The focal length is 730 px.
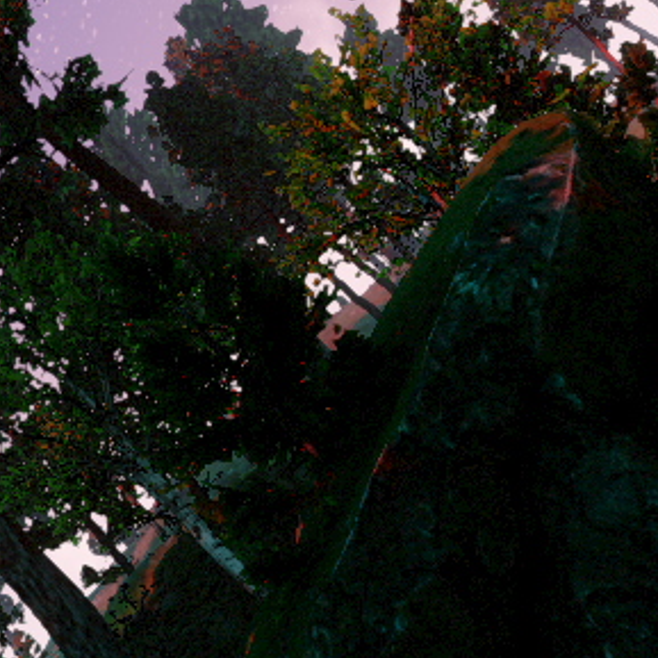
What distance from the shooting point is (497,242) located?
6662 millimetres

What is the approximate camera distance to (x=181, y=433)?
852cm

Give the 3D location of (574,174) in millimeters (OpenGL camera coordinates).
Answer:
(2034, 1267, -6961)

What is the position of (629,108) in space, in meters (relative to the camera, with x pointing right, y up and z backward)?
(10.03, 7.35, -28.64)

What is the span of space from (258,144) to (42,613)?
44565 mm

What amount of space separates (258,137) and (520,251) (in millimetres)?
56130

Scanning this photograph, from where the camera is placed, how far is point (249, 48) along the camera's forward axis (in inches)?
2796

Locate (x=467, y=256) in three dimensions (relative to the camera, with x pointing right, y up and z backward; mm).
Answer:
(1128, 574, -6696)

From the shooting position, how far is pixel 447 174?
17314 millimetres

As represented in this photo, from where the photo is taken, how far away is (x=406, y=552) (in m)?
5.50

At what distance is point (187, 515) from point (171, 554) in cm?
1449

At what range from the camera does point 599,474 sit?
5589 mm

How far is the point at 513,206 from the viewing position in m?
6.83

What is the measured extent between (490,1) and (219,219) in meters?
35.8

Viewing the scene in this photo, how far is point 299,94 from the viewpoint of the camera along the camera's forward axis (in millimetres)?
70709

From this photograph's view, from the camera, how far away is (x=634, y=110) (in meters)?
28.3

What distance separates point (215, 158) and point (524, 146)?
53.9 metres
